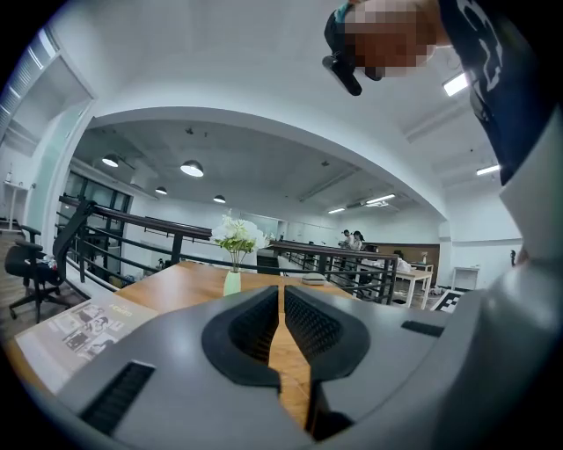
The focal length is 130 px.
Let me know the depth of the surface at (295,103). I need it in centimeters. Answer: 121.6 centimeters
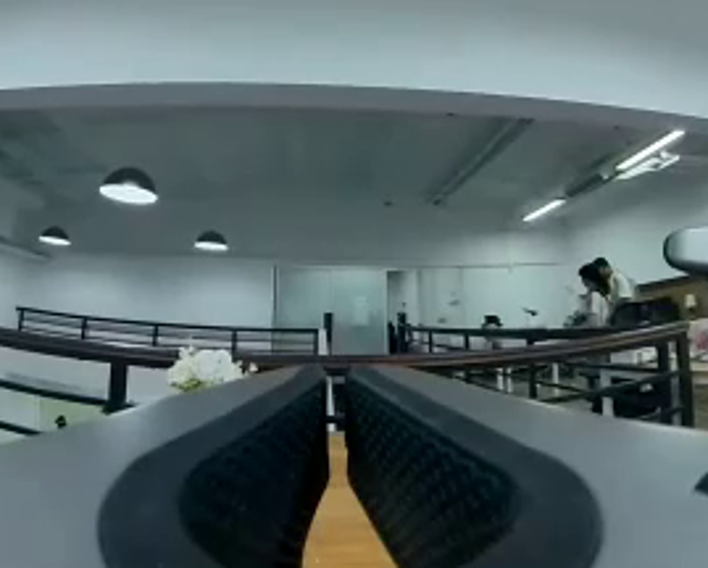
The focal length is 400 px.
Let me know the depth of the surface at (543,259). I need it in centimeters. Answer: 679.9 centimeters
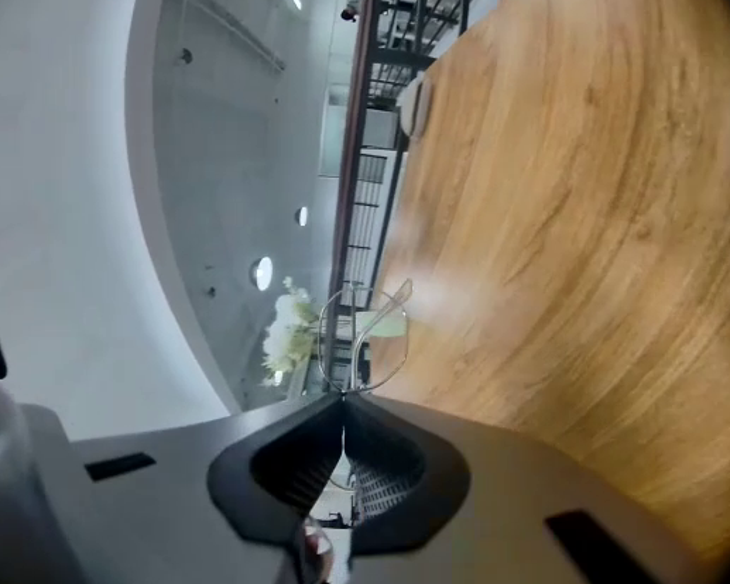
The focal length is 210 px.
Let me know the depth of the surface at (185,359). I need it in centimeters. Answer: 153.7 centimeters
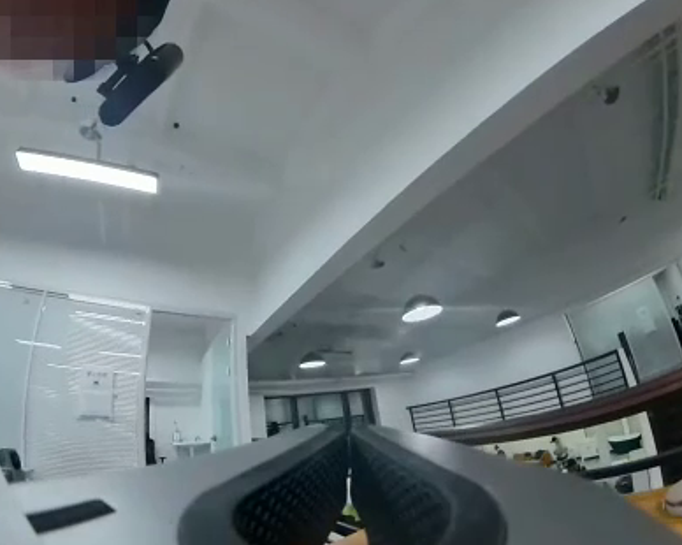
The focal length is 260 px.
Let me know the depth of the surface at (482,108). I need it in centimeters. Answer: 101.5 centimeters
